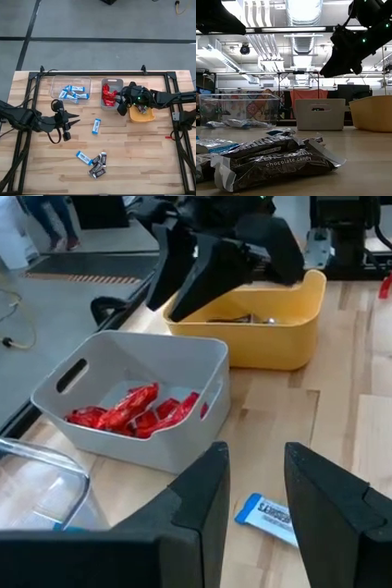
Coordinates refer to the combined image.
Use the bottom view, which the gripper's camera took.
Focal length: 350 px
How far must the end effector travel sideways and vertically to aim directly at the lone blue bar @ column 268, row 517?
Right by 2.7 cm, down by 15.1 cm

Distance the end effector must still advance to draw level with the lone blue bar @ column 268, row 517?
Approximately 15.7 cm

